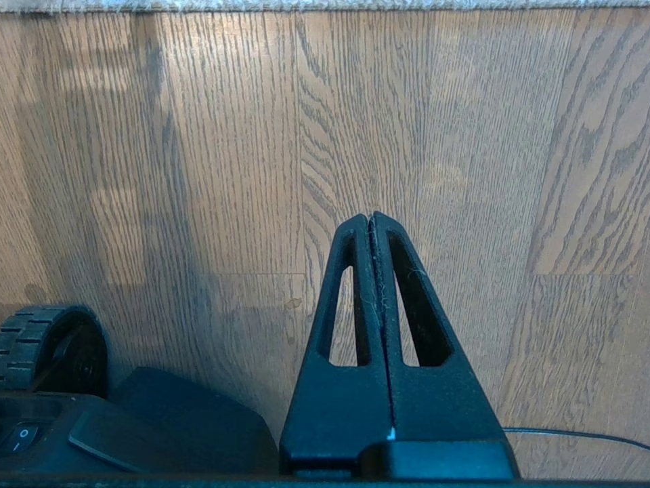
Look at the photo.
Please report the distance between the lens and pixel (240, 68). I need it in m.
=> Maybe 0.414m.
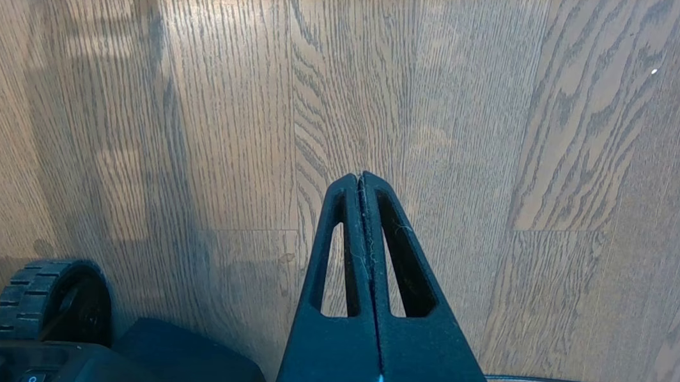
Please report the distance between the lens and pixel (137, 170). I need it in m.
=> Maybe 0.468m.
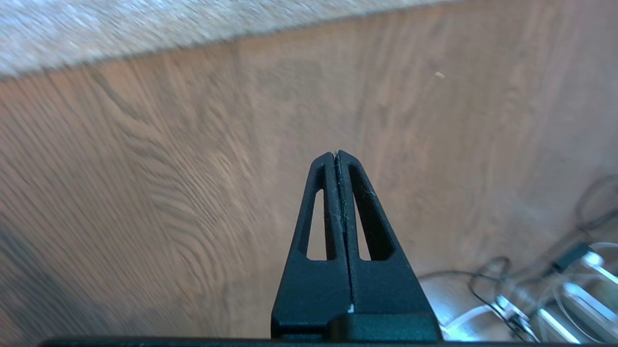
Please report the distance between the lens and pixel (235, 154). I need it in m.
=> Maybe 0.342m.
